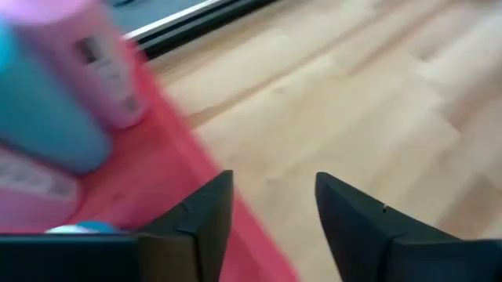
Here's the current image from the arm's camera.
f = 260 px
Prompt: How far does the camera sit from the pink tray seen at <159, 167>? Roughly is fine. Use a full sentence.
Response: The distance from the camera to the pink tray comes out to 9 inches.

Prompt: How far do I shift left or right to line up with the pink tray? Roughly is fine. Use a full sentence.
Response: Measured left/right from the fingertips, the pink tray sits 4 inches to the left.

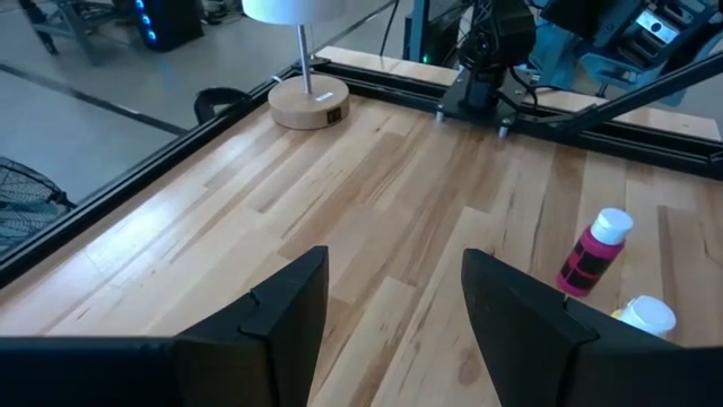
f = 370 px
Prompt: How far does the camera sit from the bottle seen at <601, 242>? Roughly is fine. Use a full sentence.
Response: The distance from the camera to the bottle seen at <601, 242> comes out to 13 inches.

Prompt: How far do I shift left or right to line up with the bottle seen at <601, 242>? Roughly is fine. Use a full sentence.
Response: Measured left/right from the fingertips, the bottle seen at <601, 242> sits 8 inches to the right.

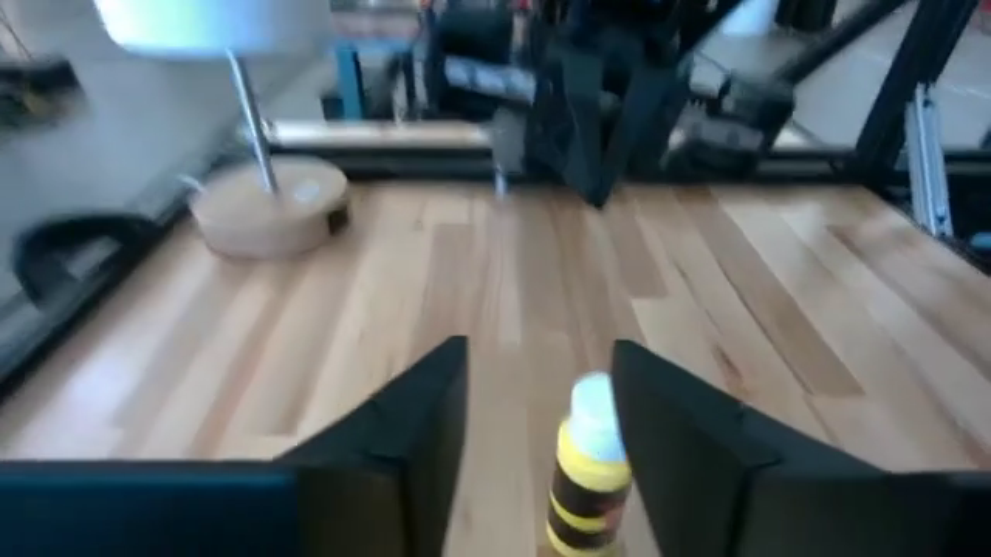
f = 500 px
Prompt: How far does the camera sit from the white cap seen at <593, 423>? Roughly is fine. Use a full sentence.
Response: The distance from the camera to the white cap seen at <593, 423> comes out to 7 inches.

Prompt: How far do I shift left or right to line up with the white cap seen at <593, 423>? Roughly is fine. Use a full sentence.
Response: Measured left/right from the fingertips, the white cap seen at <593, 423> sits 1 inch to the right.

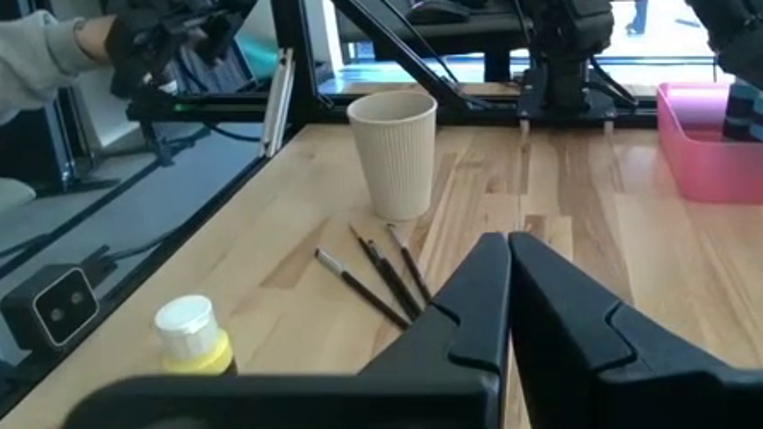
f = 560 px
Prompt: How far does the camera sit from the ribbed white cup? Roughly is fine. Use a full sentence.
Response: The distance from the camera to the ribbed white cup comes out to 20 inches.

Prompt: How far do I shift left or right to line up with the ribbed white cup? Roughly is fine. Use a full sentence.
Response: Measured left/right from the fingertips, the ribbed white cup sits 3 inches to the left.

